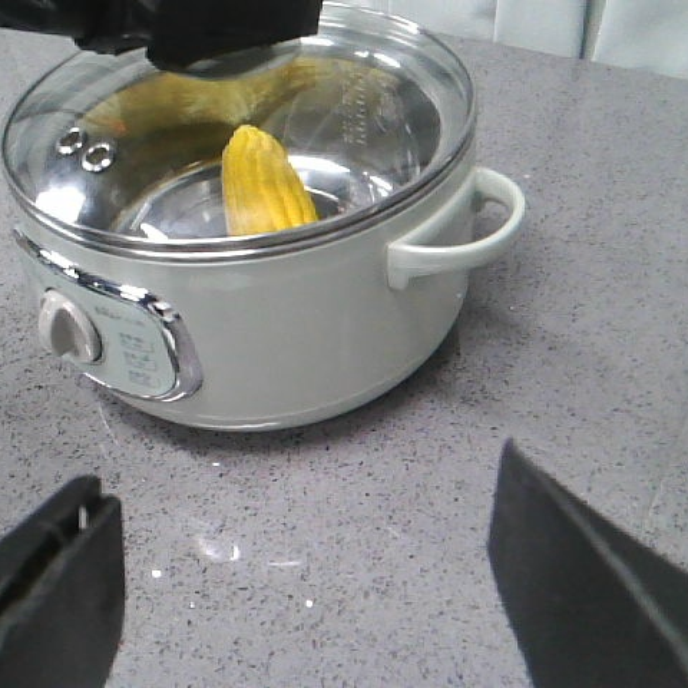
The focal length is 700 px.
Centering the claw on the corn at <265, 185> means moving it 1.7 cm to the left and 0.8 cm up.
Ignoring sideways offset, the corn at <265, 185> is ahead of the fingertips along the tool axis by 28.9 cm.
